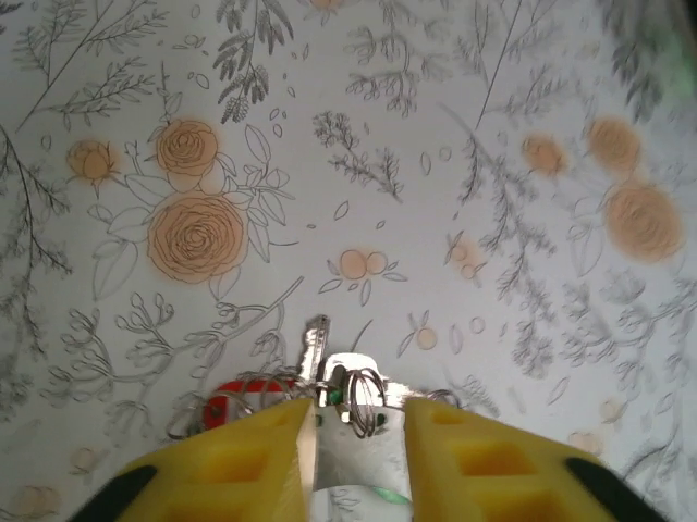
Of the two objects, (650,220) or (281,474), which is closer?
(281,474)

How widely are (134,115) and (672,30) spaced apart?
284 mm

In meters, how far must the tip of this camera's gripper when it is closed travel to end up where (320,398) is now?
0.068

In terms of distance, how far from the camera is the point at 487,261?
7.26 inches

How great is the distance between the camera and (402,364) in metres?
0.169

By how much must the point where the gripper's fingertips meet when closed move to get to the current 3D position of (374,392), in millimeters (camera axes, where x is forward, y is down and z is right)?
(68, 15, 7)

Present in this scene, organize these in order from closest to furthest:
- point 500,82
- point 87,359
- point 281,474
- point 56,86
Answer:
point 281,474 → point 87,359 → point 56,86 → point 500,82

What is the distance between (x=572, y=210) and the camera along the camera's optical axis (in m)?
0.196

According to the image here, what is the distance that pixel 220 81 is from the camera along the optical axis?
0.637 ft

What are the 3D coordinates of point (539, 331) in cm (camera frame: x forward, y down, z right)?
(17.9, 2.9, 7.9)

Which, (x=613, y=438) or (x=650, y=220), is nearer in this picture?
(x=613, y=438)

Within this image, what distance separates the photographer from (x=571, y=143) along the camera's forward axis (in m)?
0.206

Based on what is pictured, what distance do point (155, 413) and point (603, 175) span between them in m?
0.222

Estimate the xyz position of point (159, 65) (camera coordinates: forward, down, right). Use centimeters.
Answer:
(19.3, -9.0, -8.8)

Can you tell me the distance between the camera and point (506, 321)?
17.8cm

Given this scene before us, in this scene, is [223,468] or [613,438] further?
[613,438]

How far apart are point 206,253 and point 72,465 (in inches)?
3.47

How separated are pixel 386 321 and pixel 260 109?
11.1cm

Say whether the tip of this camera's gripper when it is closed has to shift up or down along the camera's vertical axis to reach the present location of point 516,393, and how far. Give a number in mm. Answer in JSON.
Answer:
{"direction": "down", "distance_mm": 19}

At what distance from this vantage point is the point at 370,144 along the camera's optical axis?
0.635 feet

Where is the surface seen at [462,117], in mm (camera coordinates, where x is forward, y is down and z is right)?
(203, -69, 53)

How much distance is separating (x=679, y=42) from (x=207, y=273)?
274 millimetres

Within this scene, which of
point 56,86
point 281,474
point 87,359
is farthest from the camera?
point 56,86

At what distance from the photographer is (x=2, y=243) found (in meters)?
0.165

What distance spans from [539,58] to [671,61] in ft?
0.248

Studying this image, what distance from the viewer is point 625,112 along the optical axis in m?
0.214

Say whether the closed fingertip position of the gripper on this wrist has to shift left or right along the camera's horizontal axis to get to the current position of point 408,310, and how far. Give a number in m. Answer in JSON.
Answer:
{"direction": "right", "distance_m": 0.022}
